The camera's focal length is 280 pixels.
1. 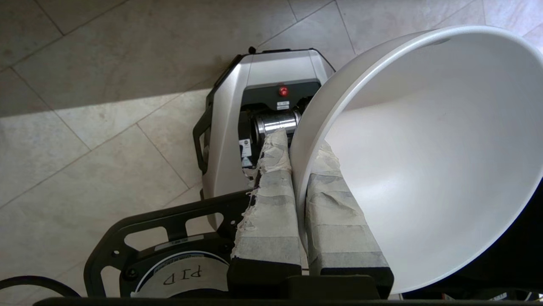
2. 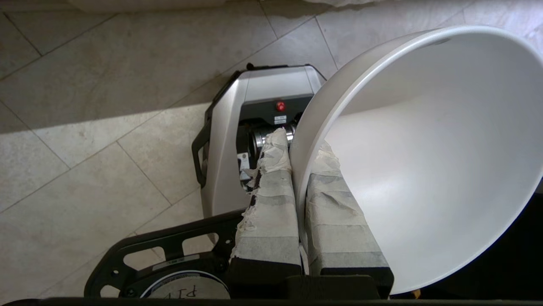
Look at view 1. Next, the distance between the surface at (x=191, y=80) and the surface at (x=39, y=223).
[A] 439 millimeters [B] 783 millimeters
B
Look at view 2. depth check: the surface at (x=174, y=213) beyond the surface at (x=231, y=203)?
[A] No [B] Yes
B
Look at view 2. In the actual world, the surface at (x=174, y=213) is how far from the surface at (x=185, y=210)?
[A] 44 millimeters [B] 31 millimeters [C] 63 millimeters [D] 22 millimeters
A
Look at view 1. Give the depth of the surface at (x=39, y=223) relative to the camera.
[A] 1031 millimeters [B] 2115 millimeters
A
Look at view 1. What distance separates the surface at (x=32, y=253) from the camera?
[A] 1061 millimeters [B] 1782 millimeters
A
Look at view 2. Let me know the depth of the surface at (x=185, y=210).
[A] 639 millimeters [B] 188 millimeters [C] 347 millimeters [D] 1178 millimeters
D
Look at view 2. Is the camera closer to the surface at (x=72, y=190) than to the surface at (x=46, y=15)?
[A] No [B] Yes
A
